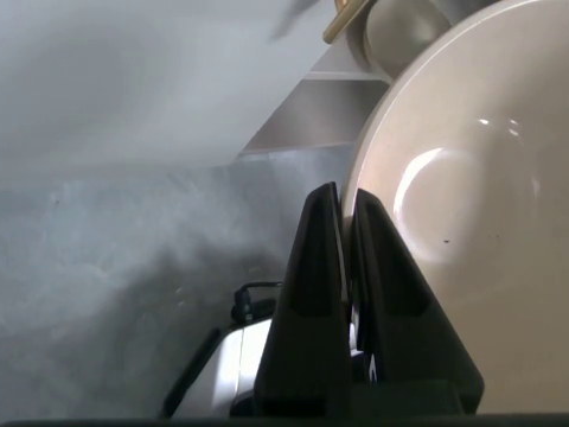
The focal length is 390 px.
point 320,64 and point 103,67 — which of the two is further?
point 320,64

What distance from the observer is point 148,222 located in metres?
0.740

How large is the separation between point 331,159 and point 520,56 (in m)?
0.774

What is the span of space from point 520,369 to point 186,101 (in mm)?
358

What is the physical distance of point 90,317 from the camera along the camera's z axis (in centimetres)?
68.4

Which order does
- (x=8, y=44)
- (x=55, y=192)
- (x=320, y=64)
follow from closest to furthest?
(x=8, y=44) → (x=320, y=64) → (x=55, y=192)

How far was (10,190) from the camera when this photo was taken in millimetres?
662

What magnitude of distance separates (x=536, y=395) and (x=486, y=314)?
35mm

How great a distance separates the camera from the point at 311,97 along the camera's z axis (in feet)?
2.442

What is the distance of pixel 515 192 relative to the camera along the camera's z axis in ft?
0.537

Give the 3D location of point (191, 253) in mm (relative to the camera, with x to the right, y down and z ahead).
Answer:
(-179, 77, 763)

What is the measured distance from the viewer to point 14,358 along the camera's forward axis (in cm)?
63.6

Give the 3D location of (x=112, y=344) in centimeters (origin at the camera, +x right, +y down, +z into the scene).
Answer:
(-30.0, 22.8, 69.0)

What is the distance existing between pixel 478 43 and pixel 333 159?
0.786m

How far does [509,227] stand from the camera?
166 millimetres

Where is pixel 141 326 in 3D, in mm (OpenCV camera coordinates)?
(-257, 204, 712)

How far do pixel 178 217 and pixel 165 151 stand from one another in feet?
0.755

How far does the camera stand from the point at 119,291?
70.7 cm

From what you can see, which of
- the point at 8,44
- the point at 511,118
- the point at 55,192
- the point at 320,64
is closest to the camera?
the point at 511,118

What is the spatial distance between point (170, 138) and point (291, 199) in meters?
0.396

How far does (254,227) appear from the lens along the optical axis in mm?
816

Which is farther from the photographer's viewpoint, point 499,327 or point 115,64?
point 115,64

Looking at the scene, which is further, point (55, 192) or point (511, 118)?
point (55, 192)
